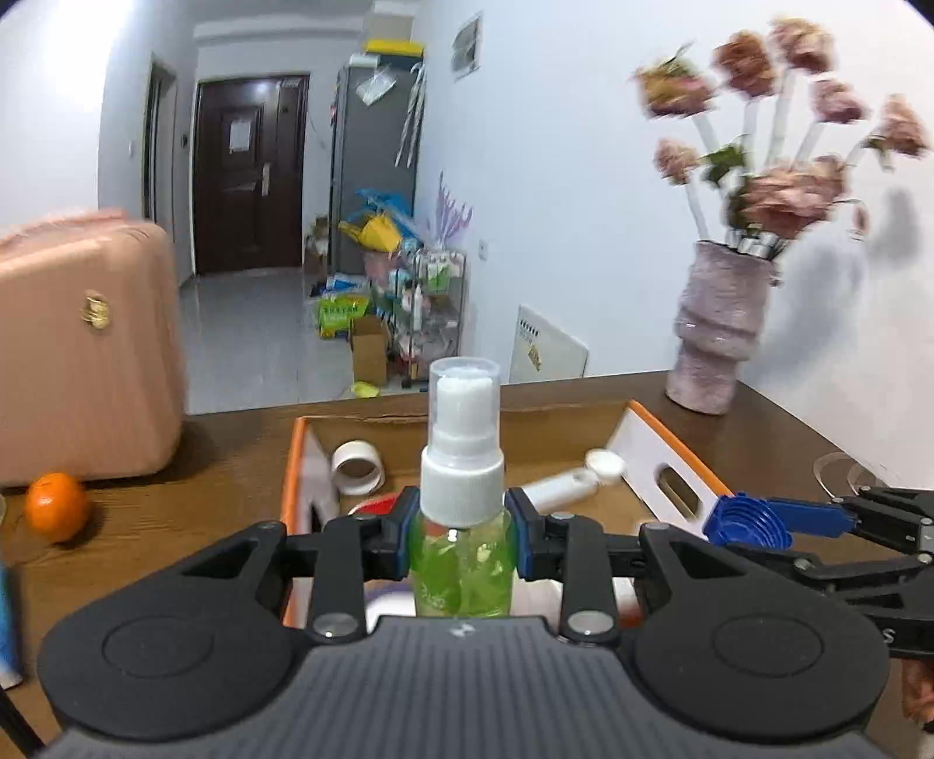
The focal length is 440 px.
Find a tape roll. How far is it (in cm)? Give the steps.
Location: (358, 473)
Endpoints: (331, 468), (383, 468)
Size in the image = 383 - 331 = 52 px
Actual size ≈ 4.5 cm
Distance = focal length × actual size / size in the image = 440 × 4.5 / 52 = 38.1 cm
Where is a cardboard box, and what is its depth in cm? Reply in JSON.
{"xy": [368, 333], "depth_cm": 206.3}
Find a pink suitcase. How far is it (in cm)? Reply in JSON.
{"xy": [92, 378], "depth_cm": 27.0}
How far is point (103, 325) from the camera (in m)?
0.259
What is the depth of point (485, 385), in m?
0.105
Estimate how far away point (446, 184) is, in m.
2.150
